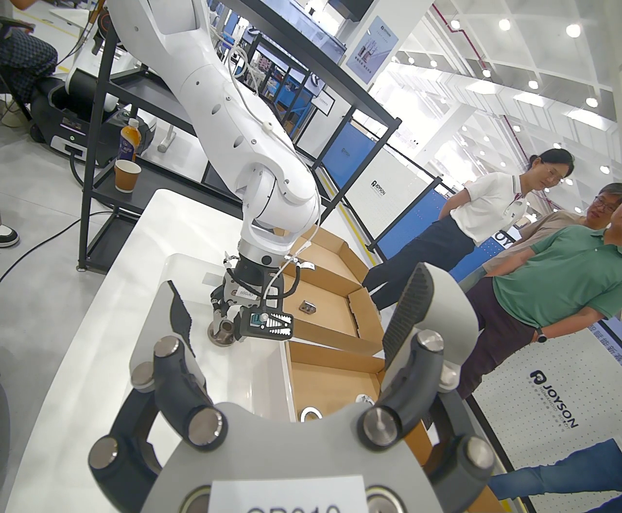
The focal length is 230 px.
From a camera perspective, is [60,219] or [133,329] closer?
[133,329]

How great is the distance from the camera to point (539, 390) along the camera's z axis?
1306 millimetres

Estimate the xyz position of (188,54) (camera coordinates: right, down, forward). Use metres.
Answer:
(-0.148, -0.248, 0.274)

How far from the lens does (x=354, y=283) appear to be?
2.355 ft

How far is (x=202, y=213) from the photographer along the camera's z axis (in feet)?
1.930

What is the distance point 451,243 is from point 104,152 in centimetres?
190.5

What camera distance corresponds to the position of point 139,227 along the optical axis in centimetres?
44.7

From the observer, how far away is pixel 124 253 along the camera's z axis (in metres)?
0.393

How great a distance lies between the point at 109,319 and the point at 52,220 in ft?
3.286

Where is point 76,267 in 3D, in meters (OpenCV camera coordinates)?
(-0.874, 0.058, 0.843)

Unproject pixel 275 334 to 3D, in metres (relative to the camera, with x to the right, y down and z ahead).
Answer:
(-0.041, 0.108, 0.306)

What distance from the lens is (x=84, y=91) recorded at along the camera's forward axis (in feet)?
3.429

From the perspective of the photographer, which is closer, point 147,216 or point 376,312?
point 147,216

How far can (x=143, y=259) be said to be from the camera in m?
0.407

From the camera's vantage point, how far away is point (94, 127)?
581mm

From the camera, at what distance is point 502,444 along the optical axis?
1.357m

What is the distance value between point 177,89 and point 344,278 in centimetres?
57.6

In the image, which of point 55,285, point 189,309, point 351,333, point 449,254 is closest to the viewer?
point 189,309

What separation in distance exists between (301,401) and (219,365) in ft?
0.508

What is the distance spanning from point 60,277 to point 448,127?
5.017 meters

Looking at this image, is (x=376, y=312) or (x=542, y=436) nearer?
(x=376, y=312)

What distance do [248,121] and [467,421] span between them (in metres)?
0.328

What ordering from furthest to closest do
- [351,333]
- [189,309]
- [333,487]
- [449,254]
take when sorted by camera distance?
[449,254] > [351,333] > [189,309] > [333,487]
